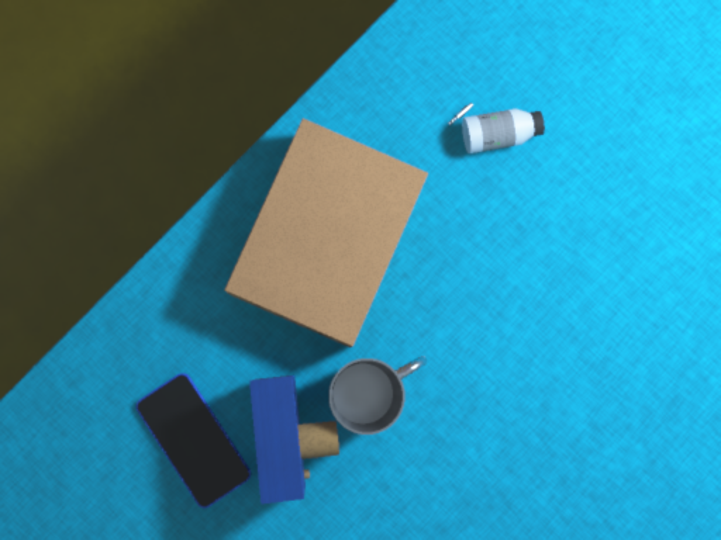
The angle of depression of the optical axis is 84 degrees.
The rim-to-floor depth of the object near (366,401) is 4.0 inches.
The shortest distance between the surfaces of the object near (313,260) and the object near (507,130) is 2.7 inches.
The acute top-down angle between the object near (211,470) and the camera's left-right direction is 56 degrees.
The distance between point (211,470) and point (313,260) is 11.0 inches.
